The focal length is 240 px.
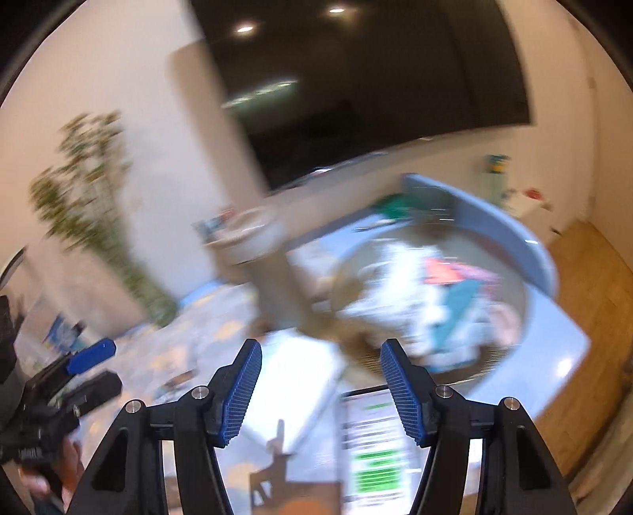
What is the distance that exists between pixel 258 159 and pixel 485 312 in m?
0.43

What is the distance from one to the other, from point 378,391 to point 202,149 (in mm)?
551

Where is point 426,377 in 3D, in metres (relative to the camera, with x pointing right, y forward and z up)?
(0.040, 0.079, -0.036)

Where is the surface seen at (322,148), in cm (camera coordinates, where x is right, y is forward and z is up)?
(0.7, 42.0, 25.3)

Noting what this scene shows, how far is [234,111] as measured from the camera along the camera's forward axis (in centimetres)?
33.6

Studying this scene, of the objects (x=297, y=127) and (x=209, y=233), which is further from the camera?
(x=209, y=233)

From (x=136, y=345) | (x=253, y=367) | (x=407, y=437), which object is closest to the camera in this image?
(x=253, y=367)

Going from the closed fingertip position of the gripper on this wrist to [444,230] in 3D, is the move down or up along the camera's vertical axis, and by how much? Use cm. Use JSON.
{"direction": "up", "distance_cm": 12.0}

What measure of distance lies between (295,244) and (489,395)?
516 mm

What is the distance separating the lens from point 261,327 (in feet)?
1.37

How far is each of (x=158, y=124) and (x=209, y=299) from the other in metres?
0.43

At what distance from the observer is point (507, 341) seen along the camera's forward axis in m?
0.19

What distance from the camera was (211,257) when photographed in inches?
22.98

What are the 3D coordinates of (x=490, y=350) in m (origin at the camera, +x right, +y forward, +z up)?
(0.179, 0.201, -0.072)

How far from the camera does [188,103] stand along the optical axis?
1.174 ft

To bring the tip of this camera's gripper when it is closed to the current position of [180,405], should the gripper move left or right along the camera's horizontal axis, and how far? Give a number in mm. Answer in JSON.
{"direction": "left", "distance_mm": 47}

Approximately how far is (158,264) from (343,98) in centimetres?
58.2

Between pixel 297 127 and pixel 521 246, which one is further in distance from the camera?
pixel 297 127

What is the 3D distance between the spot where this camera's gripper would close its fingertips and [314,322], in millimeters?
194

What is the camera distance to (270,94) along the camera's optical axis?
334 millimetres

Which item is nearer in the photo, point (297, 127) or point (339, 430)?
point (339, 430)

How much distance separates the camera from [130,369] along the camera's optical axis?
44.3cm

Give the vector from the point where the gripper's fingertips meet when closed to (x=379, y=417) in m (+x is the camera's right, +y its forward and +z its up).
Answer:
(0.067, 0.109, -0.117)

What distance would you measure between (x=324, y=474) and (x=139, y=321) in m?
0.69

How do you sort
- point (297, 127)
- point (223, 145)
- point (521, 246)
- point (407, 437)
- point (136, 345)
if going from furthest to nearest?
point (136, 345), point (223, 145), point (297, 127), point (521, 246), point (407, 437)

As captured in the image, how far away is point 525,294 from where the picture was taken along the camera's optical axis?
0.704ft

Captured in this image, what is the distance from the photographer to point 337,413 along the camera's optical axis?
10.21 inches
